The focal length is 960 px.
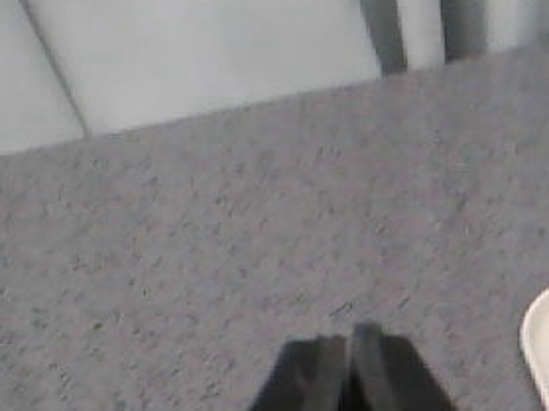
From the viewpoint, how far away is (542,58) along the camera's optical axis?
60.3 cm

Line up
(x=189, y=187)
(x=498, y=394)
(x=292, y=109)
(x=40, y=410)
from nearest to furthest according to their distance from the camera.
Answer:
(x=498, y=394) → (x=40, y=410) → (x=189, y=187) → (x=292, y=109)

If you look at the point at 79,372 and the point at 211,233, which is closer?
the point at 79,372

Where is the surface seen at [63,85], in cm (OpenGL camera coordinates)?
(-12.8, 7.4, -60.2)

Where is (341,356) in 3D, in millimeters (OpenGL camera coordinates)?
(8, -17, -109)

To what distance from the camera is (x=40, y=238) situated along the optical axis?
55.7cm

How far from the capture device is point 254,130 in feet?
1.956

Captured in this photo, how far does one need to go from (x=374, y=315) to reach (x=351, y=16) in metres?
0.208

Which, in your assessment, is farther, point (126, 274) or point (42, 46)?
point (42, 46)

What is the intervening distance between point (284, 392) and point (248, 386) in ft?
1.183

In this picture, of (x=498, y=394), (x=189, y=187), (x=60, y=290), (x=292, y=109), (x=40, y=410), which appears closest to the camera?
(x=498, y=394)

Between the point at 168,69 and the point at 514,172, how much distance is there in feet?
0.728

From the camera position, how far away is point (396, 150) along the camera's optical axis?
560 millimetres

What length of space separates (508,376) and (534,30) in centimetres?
28.7

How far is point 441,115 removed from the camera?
577mm

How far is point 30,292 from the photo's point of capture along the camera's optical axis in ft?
1.727

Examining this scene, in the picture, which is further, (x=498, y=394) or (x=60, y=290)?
(x=60, y=290)

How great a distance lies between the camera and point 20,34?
22.17 inches

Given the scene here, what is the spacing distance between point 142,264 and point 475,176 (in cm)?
18.9

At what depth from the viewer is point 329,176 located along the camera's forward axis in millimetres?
554

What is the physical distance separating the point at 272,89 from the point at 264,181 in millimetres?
83

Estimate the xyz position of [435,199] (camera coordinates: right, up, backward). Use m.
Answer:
(0.089, 0.003, -0.524)

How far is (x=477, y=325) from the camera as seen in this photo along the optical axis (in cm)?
45.6
